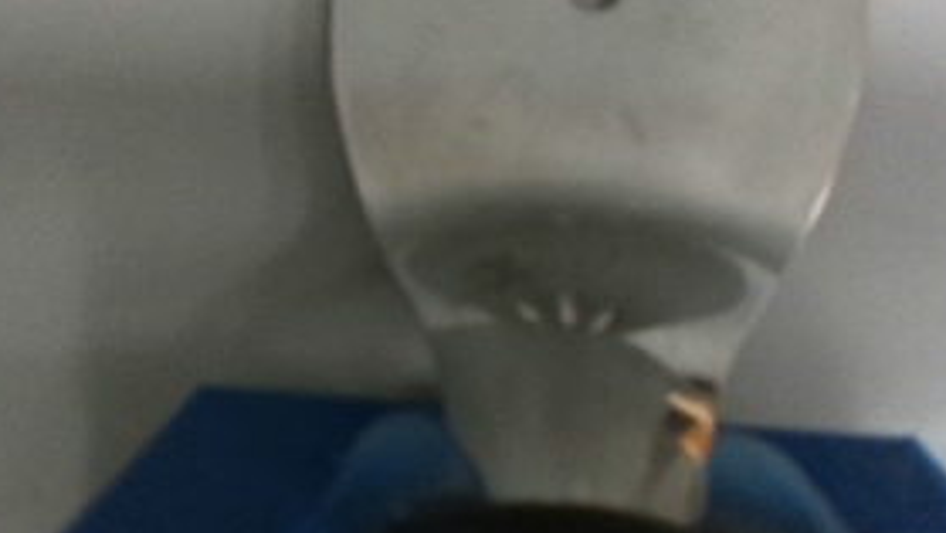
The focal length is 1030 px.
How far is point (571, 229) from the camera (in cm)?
7.8
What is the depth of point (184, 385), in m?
0.086
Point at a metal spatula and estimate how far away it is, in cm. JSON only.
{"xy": [598, 110], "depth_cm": 8.0}
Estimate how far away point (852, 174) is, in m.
0.085
